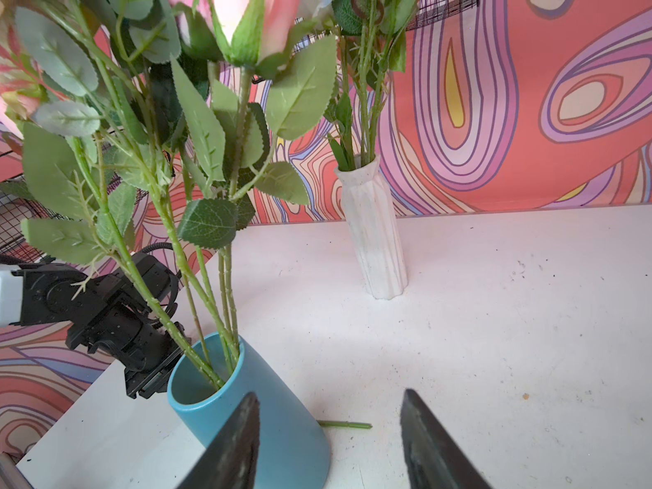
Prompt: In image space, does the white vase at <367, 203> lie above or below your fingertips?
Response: above

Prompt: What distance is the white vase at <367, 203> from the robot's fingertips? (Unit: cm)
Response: 35.0 centimeters

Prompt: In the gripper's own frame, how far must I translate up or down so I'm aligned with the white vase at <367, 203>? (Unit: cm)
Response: 4.5 centimeters down

